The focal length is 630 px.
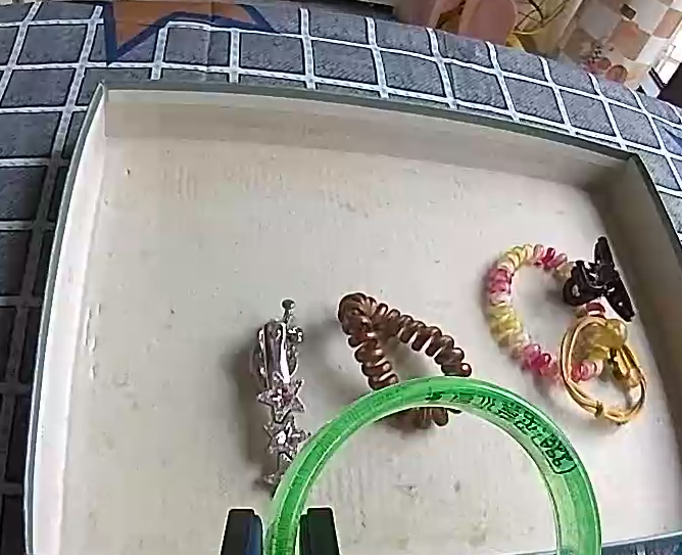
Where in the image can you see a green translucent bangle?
[481,424]

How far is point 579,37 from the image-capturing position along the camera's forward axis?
1.045 meters

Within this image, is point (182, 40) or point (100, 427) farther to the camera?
point (182, 40)

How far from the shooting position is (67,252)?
0.224 meters

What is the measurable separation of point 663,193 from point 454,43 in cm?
17.1

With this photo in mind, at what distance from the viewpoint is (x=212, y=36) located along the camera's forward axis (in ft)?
1.168

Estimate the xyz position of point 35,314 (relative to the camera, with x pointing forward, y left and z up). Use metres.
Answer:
(0.232, 0.122, -0.012)

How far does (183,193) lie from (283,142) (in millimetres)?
60

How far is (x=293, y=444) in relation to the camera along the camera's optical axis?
0.219 meters

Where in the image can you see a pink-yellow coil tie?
(506, 316)

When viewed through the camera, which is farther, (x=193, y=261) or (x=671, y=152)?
(x=671, y=152)

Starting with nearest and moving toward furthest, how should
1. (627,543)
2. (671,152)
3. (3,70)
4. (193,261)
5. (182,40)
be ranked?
(627,543) → (193,261) → (3,70) → (182,40) → (671,152)

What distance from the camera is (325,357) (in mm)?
247

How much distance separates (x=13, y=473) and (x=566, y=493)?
180 mm

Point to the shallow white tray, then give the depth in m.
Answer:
[175, 199], 0.277 m

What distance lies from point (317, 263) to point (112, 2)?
23.3cm

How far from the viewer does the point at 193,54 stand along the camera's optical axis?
343 millimetres

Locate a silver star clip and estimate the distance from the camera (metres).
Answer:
[282, 404], 0.224 metres

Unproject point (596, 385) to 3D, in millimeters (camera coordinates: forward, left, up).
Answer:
(271, -118, -46)

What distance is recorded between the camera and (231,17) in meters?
0.368

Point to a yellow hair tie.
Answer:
(603, 373)

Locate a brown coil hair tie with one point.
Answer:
(399, 348)

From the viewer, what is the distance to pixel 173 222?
0.885 ft
